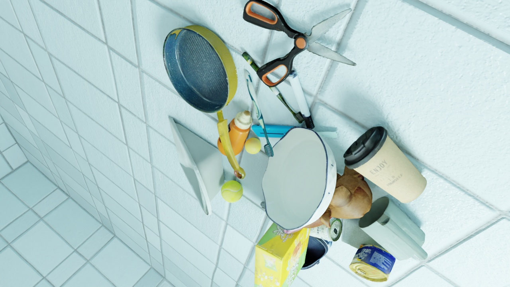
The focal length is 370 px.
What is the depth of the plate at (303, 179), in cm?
73.1
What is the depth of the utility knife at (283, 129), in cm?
78.9
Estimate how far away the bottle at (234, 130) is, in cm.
88.0
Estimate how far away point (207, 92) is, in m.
0.779
